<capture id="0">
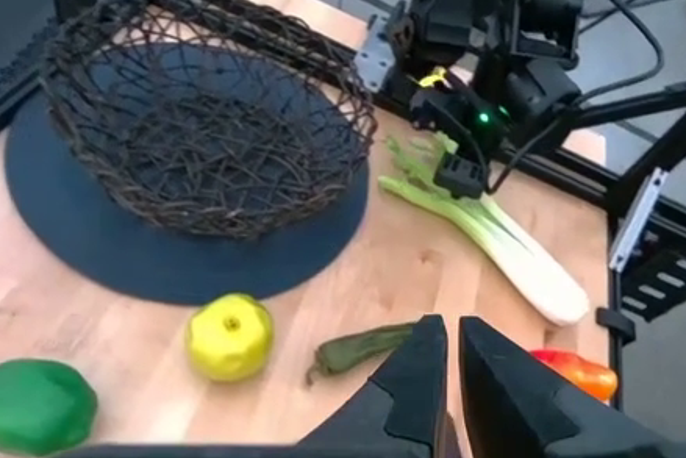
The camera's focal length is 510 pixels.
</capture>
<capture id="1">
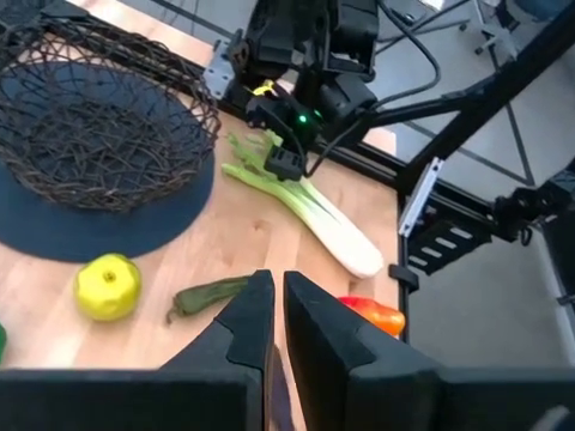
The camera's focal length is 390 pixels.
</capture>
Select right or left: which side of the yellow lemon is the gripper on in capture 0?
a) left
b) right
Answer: b)
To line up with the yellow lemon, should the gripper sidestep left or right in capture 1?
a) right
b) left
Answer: b)
